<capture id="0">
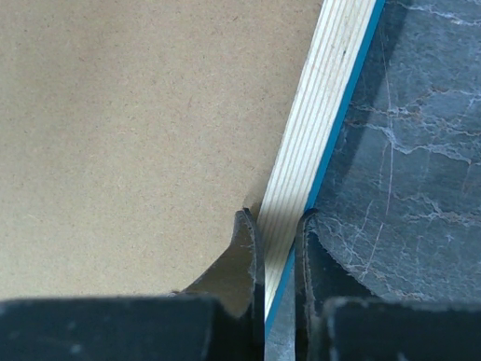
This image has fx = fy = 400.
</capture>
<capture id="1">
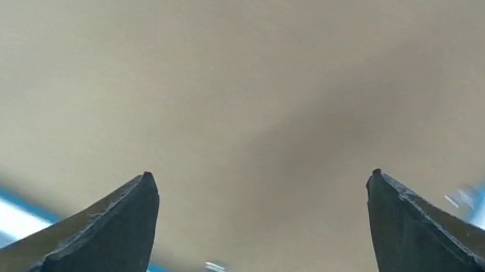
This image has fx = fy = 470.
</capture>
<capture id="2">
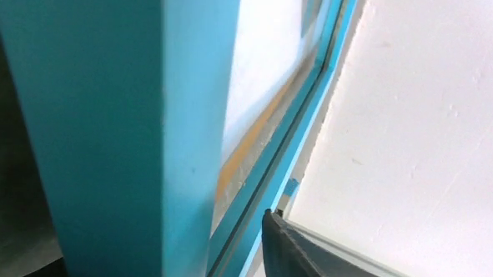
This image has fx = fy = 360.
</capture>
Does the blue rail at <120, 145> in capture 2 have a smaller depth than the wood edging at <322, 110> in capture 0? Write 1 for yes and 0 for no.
1
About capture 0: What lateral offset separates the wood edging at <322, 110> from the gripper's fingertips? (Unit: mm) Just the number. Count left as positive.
-13
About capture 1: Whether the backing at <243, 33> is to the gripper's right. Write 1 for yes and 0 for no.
0
